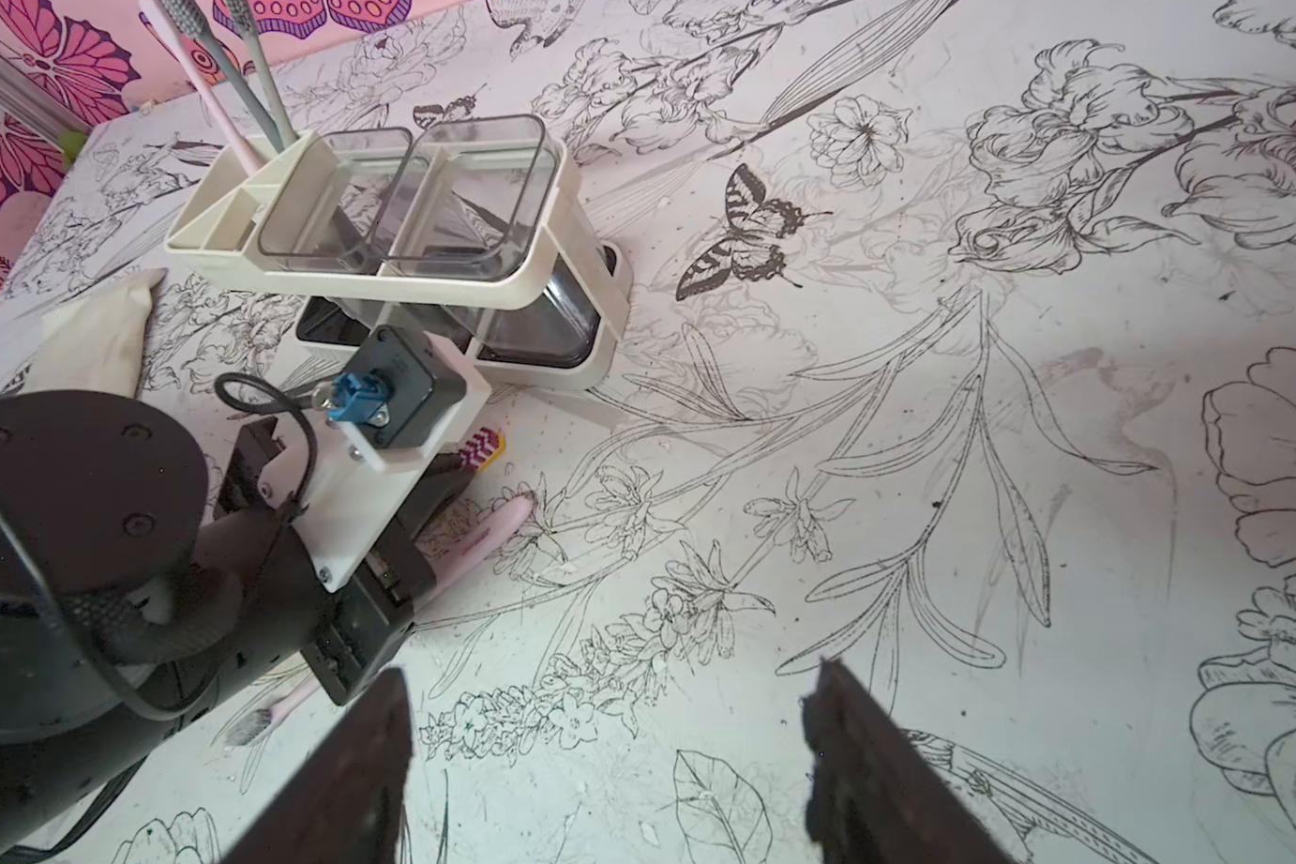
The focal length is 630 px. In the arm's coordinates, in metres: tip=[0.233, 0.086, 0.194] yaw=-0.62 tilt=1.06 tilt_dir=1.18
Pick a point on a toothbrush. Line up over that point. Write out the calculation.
Toothbrush: pixel (270, 86)
Where the gripper would land: (790, 742)
Error right in the picture ≈ -0.211 m
Error up in the picture ≈ 0.276 m
Picture right, in the arm's axes = (cos(yaw), sin(yaw)) = (cos(-0.62), sin(-0.62)) = (0.814, -0.581)
Picture up, in the arm's axes = (-sin(yaw), cos(yaw)) = (0.581, 0.814)
Move = error right × picture right + error up × picture up = -0.211 × (0.814, -0.581) + 0.276 × (0.581, 0.814) = (-0.011, 0.347) m
Target = tip + move = (0.233, 0.086) + (-0.011, 0.347) = (0.222, 0.433) m
Distance to move = √((-0.011)² + 0.347²) = 0.347 m
Lined up to begin with (within 0.02 m)? 0.347 ≥ 0.02, so no
